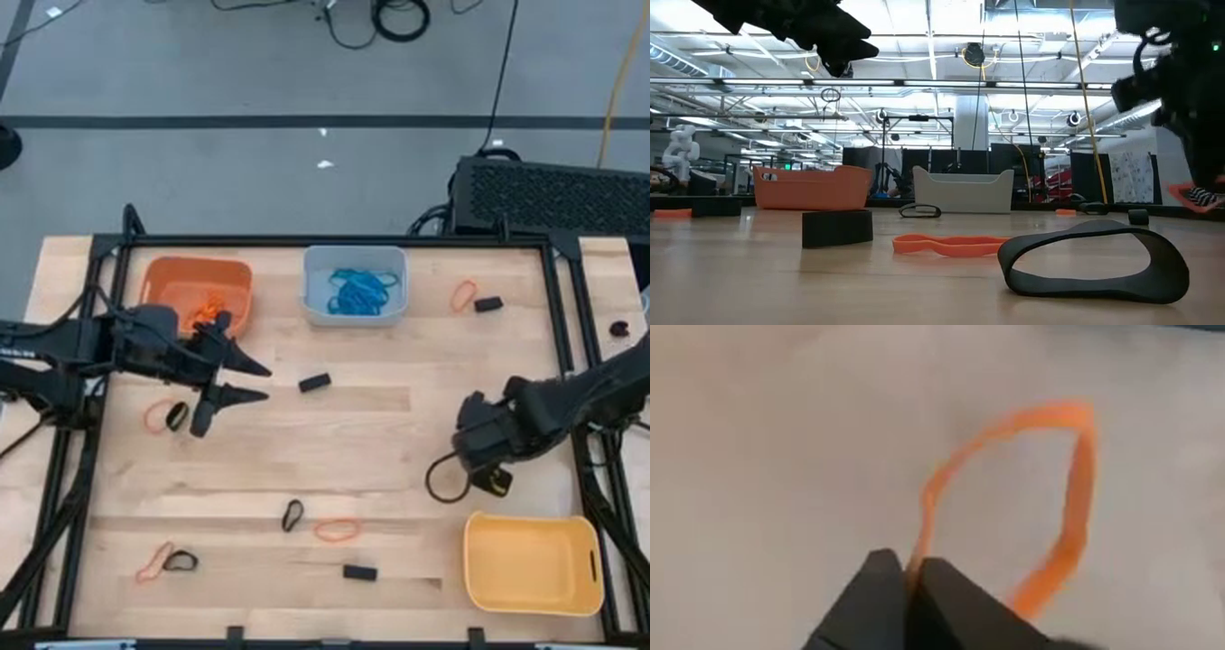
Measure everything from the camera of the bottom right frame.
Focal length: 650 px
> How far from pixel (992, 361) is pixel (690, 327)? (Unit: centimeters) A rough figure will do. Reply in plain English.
A straight line from pixel (690, 327) to pixel (992, 361) would be 7 cm long.
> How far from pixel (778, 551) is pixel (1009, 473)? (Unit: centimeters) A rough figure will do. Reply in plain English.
A straight line from pixel (1009, 473) to pixel (778, 551) would be 6 cm long.
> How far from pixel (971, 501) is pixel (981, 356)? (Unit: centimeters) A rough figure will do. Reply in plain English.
A straight line from pixel (981, 356) to pixel (971, 501) would be 4 cm long.
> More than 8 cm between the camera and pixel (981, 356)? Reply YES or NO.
YES
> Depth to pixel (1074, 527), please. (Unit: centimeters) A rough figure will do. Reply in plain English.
From where the picture was taken, pixel (1074, 527) is about 17 cm away.
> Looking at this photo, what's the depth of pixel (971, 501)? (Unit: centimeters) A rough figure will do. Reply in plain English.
The camera is separated from pixel (971, 501) by 16 cm.
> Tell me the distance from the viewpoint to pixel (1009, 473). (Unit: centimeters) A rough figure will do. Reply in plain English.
The camera sees pixel (1009, 473) at a depth of 16 cm.
